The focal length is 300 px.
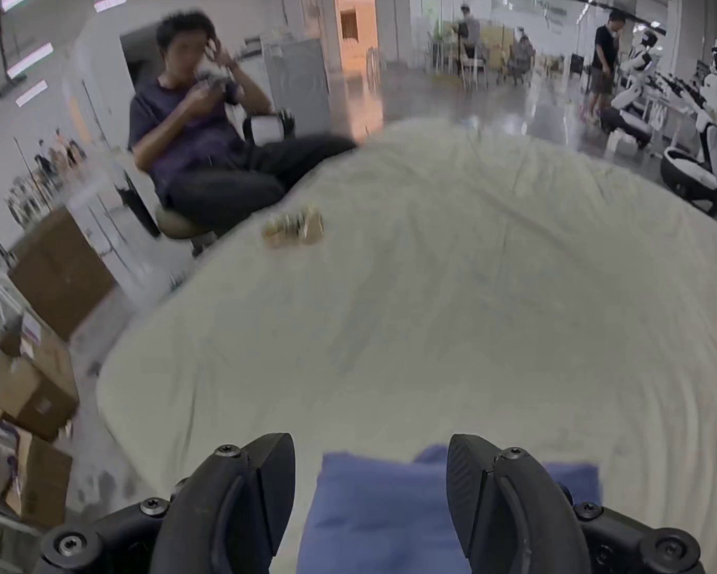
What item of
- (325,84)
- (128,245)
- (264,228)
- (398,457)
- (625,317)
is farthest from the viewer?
(325,84)

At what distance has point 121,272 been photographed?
1.18 m

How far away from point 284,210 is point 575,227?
1.648ft

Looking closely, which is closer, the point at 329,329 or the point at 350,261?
the point at 329,329

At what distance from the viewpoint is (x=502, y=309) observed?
310 millimetres

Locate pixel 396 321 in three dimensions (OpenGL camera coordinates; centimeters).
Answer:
(4.1, -3.7, -31.5)

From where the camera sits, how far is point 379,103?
338.6cm

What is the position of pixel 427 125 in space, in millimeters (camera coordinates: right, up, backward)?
(206, 501, -816)

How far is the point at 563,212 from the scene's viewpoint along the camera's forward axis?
43.5 cm

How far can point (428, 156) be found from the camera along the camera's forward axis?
630 mm

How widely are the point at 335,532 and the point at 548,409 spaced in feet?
0.70

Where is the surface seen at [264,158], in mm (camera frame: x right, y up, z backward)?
(-263, 361, -756)

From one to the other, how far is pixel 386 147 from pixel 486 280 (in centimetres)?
50.1

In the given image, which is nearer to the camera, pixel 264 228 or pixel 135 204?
pixel 264 228

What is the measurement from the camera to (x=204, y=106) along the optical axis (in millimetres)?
714

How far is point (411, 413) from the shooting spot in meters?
0.24

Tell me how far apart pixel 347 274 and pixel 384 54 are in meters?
7.00

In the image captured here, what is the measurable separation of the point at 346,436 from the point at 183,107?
38.16 inches

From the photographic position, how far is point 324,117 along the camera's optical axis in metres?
2.17

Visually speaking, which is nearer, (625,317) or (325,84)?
(625,317)

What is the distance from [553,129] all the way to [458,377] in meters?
3.52

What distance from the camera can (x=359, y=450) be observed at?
22.2 centimetres

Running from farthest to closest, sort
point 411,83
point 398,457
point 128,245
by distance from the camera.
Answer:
1. point 411,83
2. point 128,245
3. point 398,457
